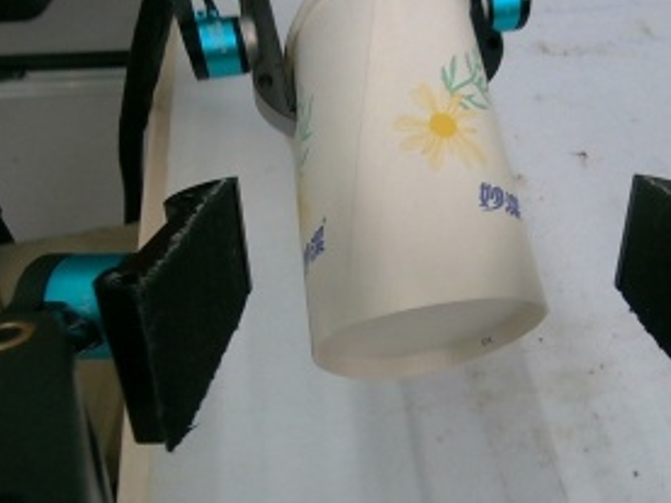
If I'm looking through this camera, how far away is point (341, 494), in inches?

Looks like 8.5 in.

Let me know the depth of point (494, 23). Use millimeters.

Point (494, 23) sits about 148 mm away.

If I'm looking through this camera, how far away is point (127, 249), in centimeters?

41.9 cm from the camera.

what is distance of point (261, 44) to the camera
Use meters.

Looks like 0.139 m.

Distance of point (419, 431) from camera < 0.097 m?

no

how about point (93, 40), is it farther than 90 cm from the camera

yes

